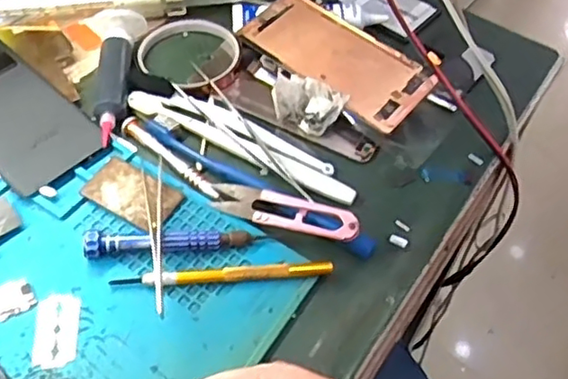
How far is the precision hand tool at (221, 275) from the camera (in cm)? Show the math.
Edge pixels: (109, 284), (334, 267)
Real size across the line of sight ≈ 14.0 cm
Size in the image = √((334 − 109)² + (284 − 267)²) = 226 px
Focal length ≈ 620 px
Depth = focal length × real size / size in the image = 620 × 14.0 / 226 = 38.4 cm
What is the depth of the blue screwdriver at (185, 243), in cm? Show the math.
Edge pixels: (83, 237), (265, 237)
Real size across the line of sight ≈ 11.6 cm
Size in the image = 265 − 83 = 182 px
Depth = focal length × real size / size in the image = 620 × 11.6 / 182 = 39.5 cm
